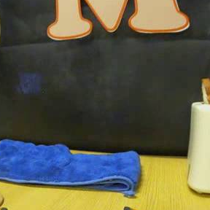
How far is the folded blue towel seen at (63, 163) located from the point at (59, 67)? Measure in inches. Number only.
12.8
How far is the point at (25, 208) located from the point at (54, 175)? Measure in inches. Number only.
4.6
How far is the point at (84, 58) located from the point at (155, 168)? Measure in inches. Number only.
14.8
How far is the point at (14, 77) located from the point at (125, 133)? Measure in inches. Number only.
15.2
